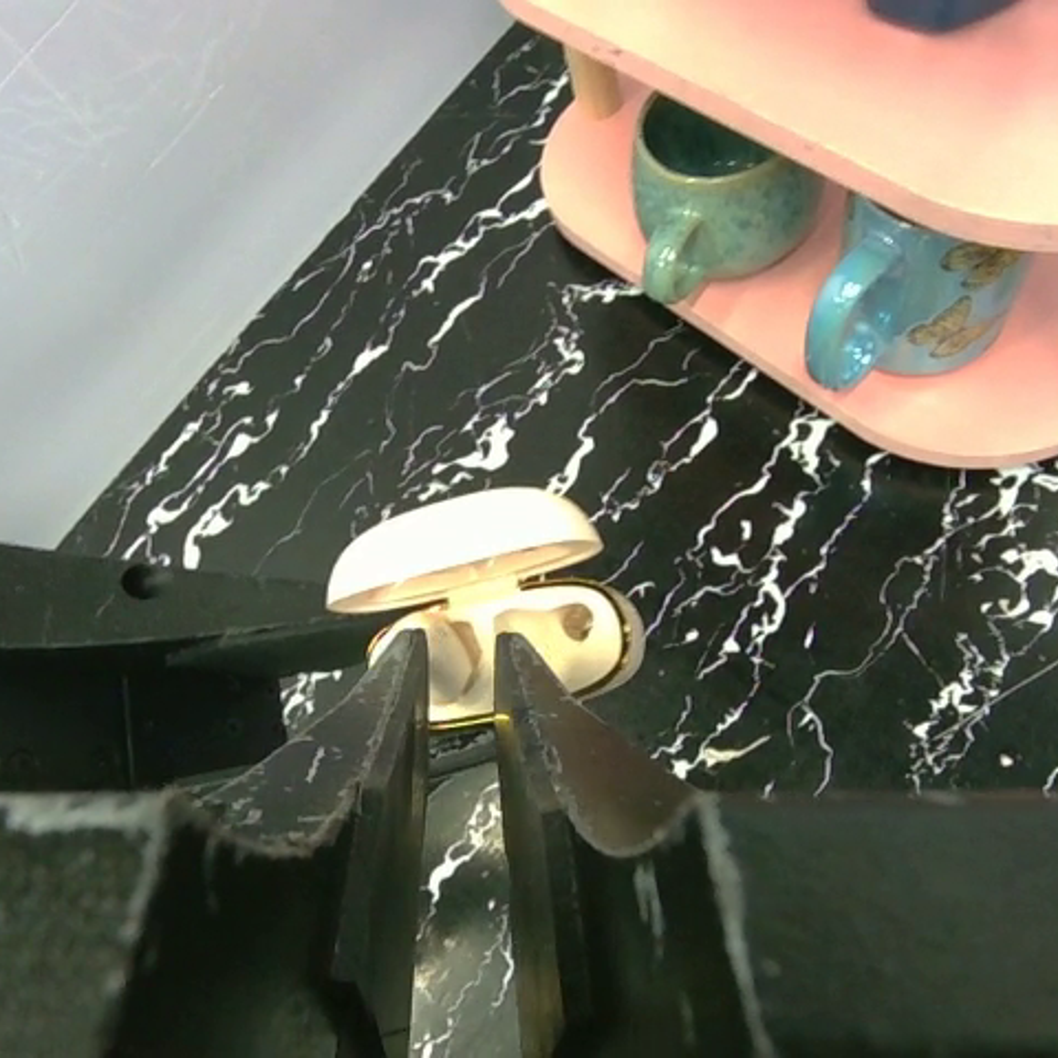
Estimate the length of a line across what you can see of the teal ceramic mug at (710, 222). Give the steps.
Physical size ≈ 9.1 cm
Edges: (633, 184), (779, 257)
Size in the image = √((779 - 633)² + (257 - 184)²) = 163 px
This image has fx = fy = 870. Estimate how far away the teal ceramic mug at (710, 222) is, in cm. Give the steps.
Distance from the camera = focal length × physical size / size in the image = 870 × 9.1 / 163 = 48.6 cm
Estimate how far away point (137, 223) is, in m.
0.597
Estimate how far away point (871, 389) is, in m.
0.458
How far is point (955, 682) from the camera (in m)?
0.419
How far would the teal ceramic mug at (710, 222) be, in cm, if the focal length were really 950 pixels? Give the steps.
Distance from the camera = focal length × physical size / size in the image = 950 × 9.1 / 163 = 53.0 cm
